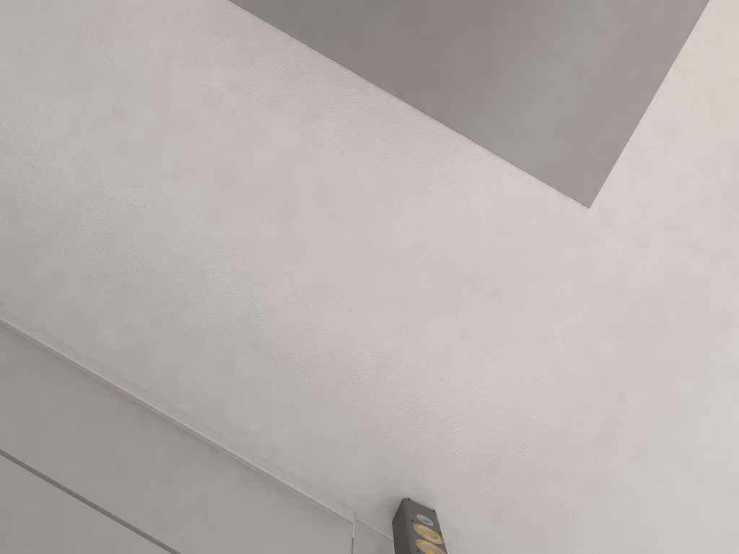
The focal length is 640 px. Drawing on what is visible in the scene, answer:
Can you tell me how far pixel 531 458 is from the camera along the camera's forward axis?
2640mm

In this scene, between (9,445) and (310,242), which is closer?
(9,445)

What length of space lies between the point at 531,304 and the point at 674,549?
3.84 feet

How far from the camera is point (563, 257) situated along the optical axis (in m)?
2.64

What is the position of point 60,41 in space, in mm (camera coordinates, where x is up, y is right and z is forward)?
(972, -1276, 2641)

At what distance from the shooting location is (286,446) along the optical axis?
264 cm

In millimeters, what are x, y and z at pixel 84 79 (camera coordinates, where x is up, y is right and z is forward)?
(814, -1174, 2640)

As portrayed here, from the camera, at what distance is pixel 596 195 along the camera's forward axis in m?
2.64

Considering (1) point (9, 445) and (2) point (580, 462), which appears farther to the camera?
(2) point (580, 462)

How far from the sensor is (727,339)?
264 centimetres

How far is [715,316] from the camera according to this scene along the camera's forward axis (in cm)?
264

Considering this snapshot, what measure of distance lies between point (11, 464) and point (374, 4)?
6.91 feet

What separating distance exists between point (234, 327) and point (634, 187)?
1.75m

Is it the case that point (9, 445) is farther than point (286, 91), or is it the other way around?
point (286, 91)

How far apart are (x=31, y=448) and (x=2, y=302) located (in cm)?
111

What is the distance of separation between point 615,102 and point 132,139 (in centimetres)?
200

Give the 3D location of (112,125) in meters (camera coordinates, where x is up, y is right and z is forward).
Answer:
(0.63, -1.06, 2.64)

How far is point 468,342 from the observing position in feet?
8.67

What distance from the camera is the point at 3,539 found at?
4.48ft

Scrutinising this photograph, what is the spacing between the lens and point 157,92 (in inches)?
104

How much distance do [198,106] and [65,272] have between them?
0.88 metres
